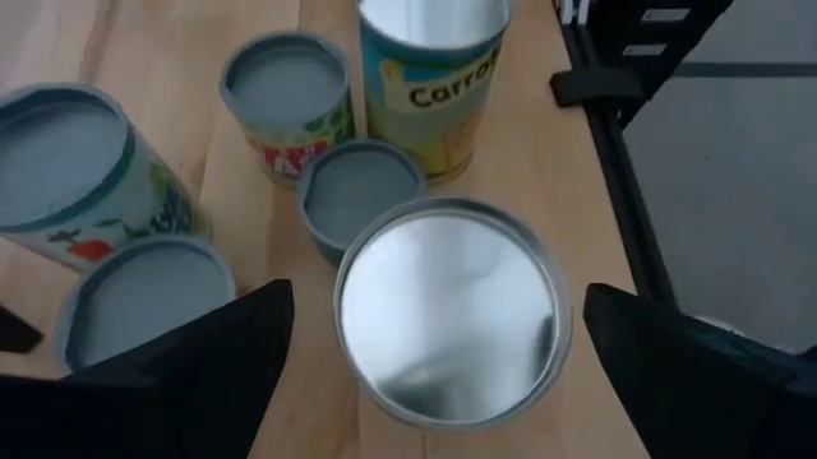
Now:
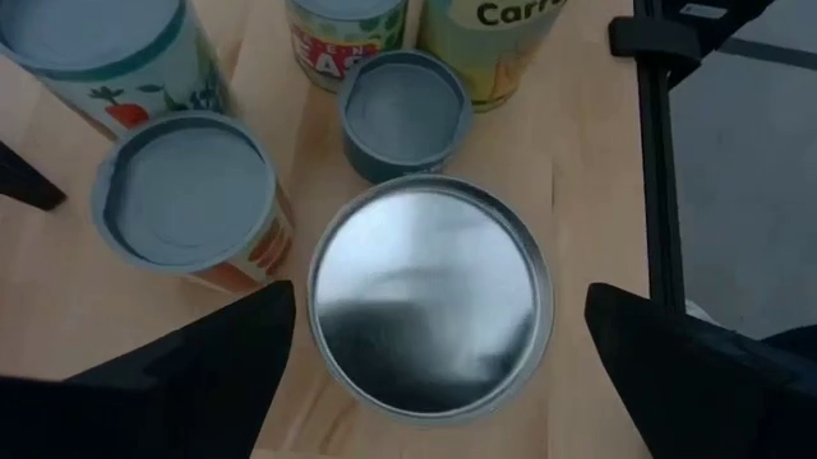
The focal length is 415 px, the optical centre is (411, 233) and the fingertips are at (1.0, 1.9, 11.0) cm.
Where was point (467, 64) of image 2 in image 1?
[415, 143]
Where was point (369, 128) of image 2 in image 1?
[329, 218]
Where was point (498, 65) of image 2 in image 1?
[445, 139]
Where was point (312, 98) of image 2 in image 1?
[278, 200]
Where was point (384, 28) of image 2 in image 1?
[330, 126]
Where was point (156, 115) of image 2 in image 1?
[118, 245]
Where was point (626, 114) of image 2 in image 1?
[583, 157]
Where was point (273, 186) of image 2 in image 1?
[233, 295]
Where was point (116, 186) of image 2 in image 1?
[80, 321]
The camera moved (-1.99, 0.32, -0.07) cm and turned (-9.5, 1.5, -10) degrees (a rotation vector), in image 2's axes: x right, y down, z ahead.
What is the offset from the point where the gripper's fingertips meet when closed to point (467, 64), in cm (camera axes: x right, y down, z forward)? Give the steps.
Same point in image 1: (415, 143)
Lens distortion: small
With the camera's turn undone = (415, 143) rotated by (9.5, -1.5, 10) degrees = (427, 69)
Parallax in x = 427 - 467 = -40 px
Pixels from centre = 427 - 411 = 16 px
Depth = (focal length * move right - pixels from centre * move ahead) / parallax = (415 * (-1.99) - 16 * (-0.07)) / (-40) = (-825.85 - (-1.12)) / (-40) = -824.73 / (-40) = 20.6 cm
Right of the camera = (x - centre x) * depth / focal length = (467 - 411) * 20.6 / 415 = 2.8 cm
Down from the camera = (y - centre y) * depth / focal length = (64 - 233) * 20.6 / 415 = -8.4 cm
From the fingertips = (right, down, depth) - fingertips = (2.8, -8.4, 20.6) - (1.0, 1.9, 11.0) = (1.8, -10.3, 9.6) cm
If I closed now, would that point be between the fingertips? no
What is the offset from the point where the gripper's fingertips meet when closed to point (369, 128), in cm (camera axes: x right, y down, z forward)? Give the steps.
Same point in image 1: (329, 218)
Lens distortion: small
With the camera's turn undone = (329, 218) rotated by (9.5, -1.5, 10) degrees = (326, 133)
Parallax in x = 326 - 369 = -43 px
Pixels from centre = 326 - 411 = -85 px
Depth = (focal length * move right - pixels from centre * move ahead) / parallax = (415 * (-1.99) - (-85) * (-0.07)) / (-43) = (-825.85 - 5.95) / (-43) = -831.8 / (-43) = 19.3 cm
Right of the camera = (x - centre x) * depth / focal length = (369 - 411) * 19.3 / 415 = -2.0 cm
Down from the camera = (y - centre y) * depth / focal length = (128 - 233) * 19.3 / 415 = -4.9 cm
From the fingertips = (right, down, depth) - fingertips = (-2.0, -4.9, 19.3) - (1.0, 1.9, 11.0) = (-3.0, -6.8, 8.3) cm
If I closed now, would that point be between the fingertips? no
